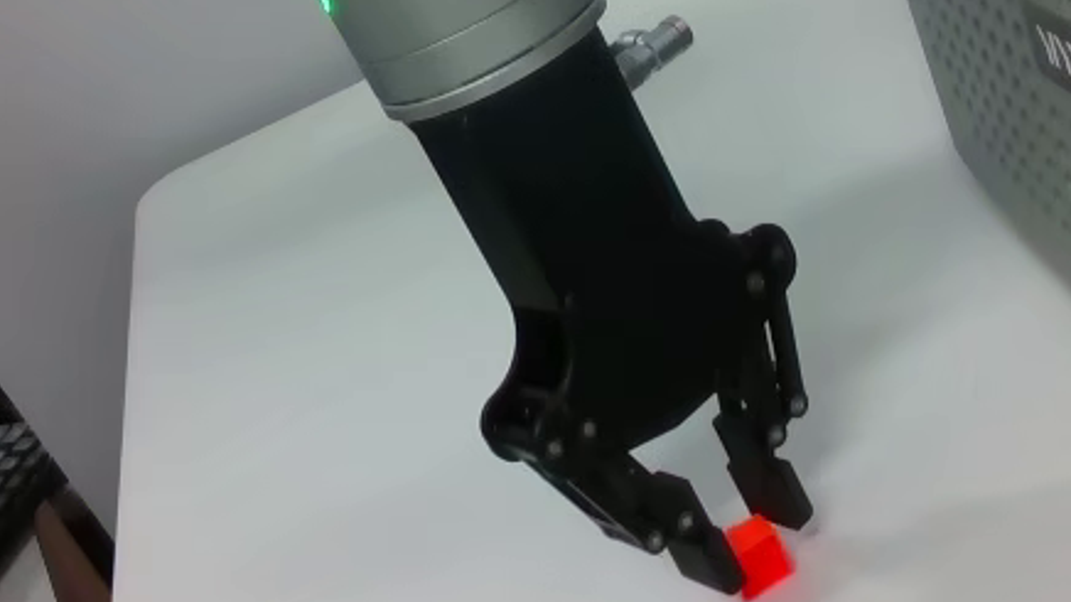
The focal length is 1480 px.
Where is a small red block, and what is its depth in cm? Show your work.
Position in the image: (765, 556)
Opposite edges: (740, 522), (773, 588)
Apparent size = √((773 − 740)² + (588 − 522)²) = 74 px
Real size ≈ 2.1 cm
Depth = focal length × real size / apparent size = 1480 × 2.1 / 74 = 42.0 cm
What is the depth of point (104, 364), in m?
0.870
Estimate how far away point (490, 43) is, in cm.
30.2
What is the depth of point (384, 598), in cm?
45.9
